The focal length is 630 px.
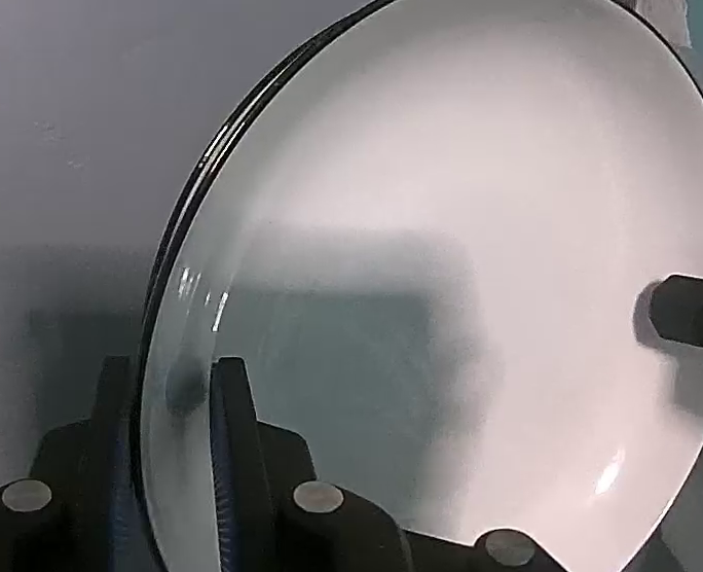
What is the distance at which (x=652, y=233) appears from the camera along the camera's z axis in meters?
0.175

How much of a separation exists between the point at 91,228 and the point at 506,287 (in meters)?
0.107

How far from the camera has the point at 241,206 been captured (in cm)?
11.8

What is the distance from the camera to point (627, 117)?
157mm

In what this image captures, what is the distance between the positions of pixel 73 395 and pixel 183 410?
52 millimetres

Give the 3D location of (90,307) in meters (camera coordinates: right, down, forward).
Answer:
(-0.064, 0.006, 0.147)

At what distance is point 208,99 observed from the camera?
0.488ft

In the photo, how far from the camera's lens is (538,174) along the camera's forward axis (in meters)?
0.158

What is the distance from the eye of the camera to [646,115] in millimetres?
156

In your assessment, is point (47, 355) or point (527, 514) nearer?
point (47, 355)

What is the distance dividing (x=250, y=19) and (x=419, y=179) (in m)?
0.059

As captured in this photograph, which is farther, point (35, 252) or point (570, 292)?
point (570, 292)

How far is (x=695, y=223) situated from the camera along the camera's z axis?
0.170 meters

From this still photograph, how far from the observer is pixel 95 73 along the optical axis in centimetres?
13.5

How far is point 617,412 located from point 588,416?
1.1cm

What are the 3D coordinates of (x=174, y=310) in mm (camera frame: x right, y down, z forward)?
(-31, 4, 109)

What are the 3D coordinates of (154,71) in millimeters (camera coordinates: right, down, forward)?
(-46, -52, 141)

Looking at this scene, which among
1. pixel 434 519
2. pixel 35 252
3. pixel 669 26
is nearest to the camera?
pixel 35 252

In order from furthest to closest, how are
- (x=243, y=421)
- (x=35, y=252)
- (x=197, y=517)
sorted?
(x=35, y=252) → (x=197, y=517) → (x=243, y=421)

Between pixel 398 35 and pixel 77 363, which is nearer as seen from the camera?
pixel 398 35

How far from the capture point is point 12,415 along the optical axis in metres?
0.143

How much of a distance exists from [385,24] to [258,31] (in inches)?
1.90

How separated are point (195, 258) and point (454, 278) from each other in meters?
0.070
